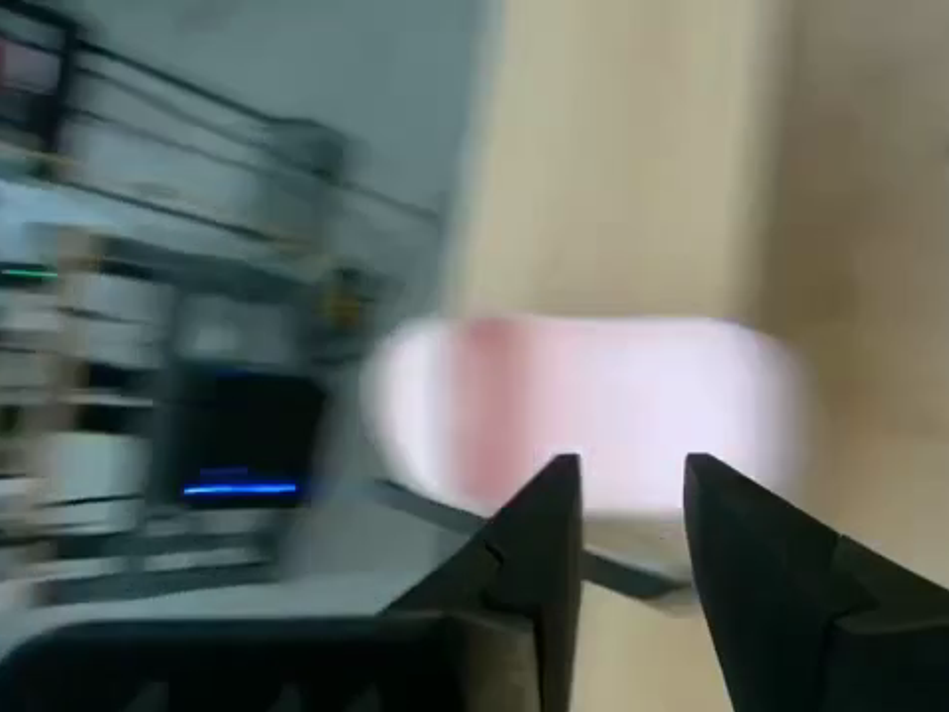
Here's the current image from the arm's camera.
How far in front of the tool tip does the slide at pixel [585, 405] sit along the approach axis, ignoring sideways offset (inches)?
6.1

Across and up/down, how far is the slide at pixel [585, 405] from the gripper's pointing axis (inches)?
0.2 left, then 2.1 down

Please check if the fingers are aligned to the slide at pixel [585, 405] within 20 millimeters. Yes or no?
No

